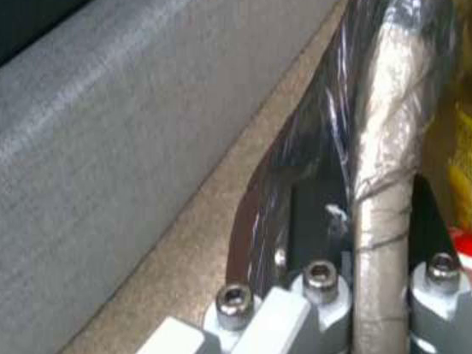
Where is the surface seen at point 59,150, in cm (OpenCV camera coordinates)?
(-11.7, -1.4, 29.9)

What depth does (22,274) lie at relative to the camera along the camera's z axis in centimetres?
32.0

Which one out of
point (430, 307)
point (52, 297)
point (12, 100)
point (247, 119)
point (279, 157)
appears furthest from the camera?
point (247, 119)

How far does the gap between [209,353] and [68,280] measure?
30.2 cm

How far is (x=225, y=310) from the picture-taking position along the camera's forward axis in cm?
9.2

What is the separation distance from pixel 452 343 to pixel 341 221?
0.04 metres

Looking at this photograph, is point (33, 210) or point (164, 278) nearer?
point (33, 210)

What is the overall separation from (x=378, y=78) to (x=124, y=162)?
0.923 feet

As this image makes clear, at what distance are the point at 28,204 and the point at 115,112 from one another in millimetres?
73

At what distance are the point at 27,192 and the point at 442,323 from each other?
276 millimetres

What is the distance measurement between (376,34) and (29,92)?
0.819ft

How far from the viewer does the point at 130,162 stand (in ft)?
1.17

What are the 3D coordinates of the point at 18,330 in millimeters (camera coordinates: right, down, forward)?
(-163, 87, 341)

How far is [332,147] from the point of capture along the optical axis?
126 millimetres

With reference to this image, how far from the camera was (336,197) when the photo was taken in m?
0.11

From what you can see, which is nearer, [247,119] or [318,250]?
[318,250]

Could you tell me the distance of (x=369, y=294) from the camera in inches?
3.56

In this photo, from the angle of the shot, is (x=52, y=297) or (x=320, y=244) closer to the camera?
(x=320, y=244)

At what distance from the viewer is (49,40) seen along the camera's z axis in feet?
1.00

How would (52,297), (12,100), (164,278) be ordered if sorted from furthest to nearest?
(164,278) > (52,297) > (12,100)

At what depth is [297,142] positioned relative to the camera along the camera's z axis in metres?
0.14

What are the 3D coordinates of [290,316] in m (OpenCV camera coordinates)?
(0.011, 0.021, 0.083)

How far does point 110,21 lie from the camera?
314 millimetres
